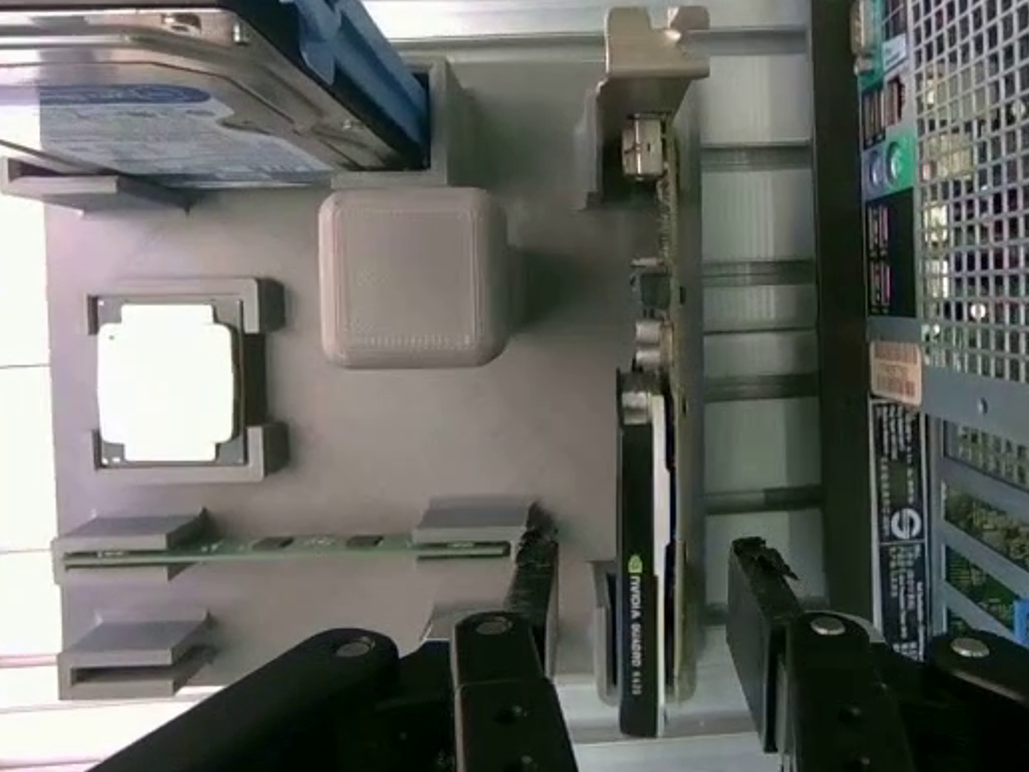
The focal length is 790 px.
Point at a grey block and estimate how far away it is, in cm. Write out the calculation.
Position in the image: (415, 278)
Edges: (320, 277), (507, 277)
Apparent span = 507 − 320 = 187 px
Physical span ≈ 3.0 cm
Distance = focal length × physical span / apparent span = 790 × 3.0 / 187 = 12.7 cm
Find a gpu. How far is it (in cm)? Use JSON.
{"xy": [645, 437], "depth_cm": 19.3}
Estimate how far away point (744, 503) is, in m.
0.275
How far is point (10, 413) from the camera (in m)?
0.265
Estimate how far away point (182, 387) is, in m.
0.245
